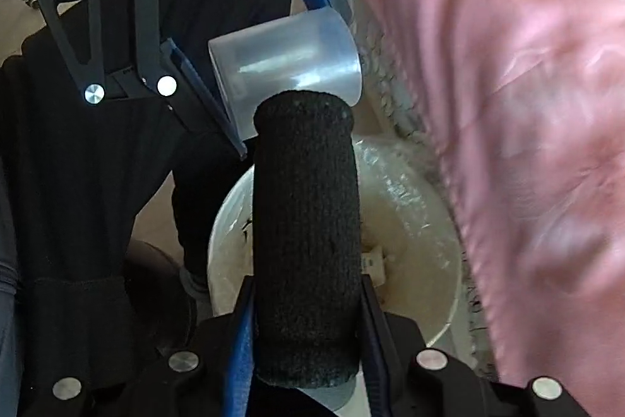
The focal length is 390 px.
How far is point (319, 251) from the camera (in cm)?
9.9
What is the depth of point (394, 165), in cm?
37.6
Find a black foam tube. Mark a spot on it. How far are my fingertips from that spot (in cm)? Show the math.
Where the fingertips would meet: at (308, 301), depth ≈ 12.9 cm
Black foam tube: at (307, 242), depth ≈ 9.9 cm
Ahead = object depth - fingertip depth = 9.9 - 12.9 = -3.0 cm
Right of the fingertips ≈ -0.1 cm
Down from the fingertips ≈ -2.4 cm
Distance = √(ahead² + right² + down²) = √((-3.0)² + (-0.1)² + (-2.4)²) = 3.8 cm
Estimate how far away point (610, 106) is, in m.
0.154
